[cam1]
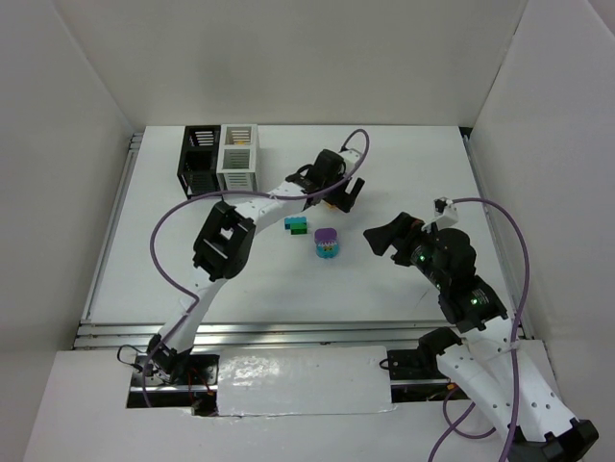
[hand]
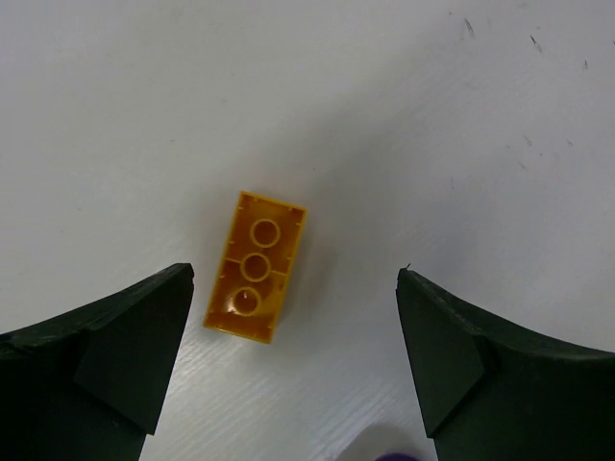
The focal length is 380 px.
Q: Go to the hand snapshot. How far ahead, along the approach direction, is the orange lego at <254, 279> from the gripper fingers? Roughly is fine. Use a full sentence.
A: Along the tool axis, the orange lego at <254, 279> sits beyond the tool tip by 11mm.
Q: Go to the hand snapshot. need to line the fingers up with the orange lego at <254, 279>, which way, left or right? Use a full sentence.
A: To line up with the orange lego at <254, 279>, the gripper must shift left.
